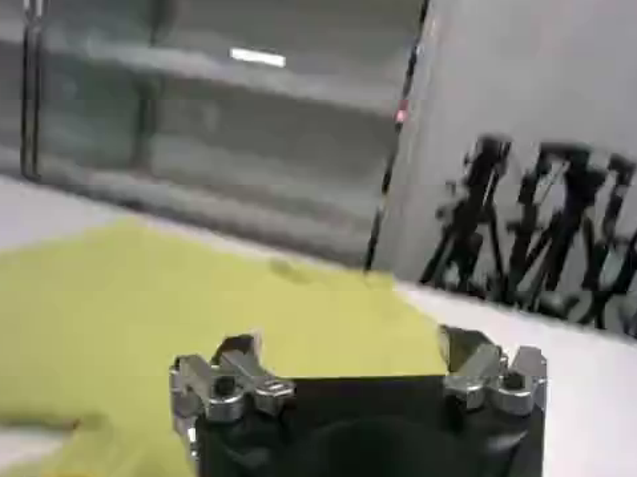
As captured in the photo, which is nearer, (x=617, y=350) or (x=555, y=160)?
(x=617, y=350)

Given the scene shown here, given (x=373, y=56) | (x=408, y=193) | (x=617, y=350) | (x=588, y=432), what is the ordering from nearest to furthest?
(x=588, y=432), (x=617, y=350), (x=373, y=56), (x=408, y=193)

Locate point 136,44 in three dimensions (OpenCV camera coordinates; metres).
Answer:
(-0.578, -0.617, 1.441)

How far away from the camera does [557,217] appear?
1168 mm

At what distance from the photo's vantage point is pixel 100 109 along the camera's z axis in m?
1.42

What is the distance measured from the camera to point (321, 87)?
1.38m

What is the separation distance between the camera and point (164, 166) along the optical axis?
1.53m

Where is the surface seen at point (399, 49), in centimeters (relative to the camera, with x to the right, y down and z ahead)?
(25.0, -57.8, 134.3)

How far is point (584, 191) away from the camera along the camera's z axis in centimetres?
114.7

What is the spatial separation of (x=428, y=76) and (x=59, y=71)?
1.11 m

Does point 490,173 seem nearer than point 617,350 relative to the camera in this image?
No

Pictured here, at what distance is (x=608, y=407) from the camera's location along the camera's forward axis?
0.36 m

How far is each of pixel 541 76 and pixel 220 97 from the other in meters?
1.09

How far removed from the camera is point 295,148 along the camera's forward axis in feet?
4.85

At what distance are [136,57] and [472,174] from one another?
112.3cm

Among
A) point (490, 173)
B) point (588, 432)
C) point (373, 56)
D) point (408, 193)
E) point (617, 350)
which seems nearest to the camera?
point (588, 432)

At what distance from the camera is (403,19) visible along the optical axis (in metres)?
1.33

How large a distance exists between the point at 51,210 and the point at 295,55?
99.5 centimetres

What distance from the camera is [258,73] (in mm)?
1427

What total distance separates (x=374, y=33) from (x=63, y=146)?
0.98m

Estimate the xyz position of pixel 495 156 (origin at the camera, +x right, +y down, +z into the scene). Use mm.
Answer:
(464, -216, 1131)

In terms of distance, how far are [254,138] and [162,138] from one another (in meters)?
0.32

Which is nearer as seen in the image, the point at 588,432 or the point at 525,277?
the point at 588,432
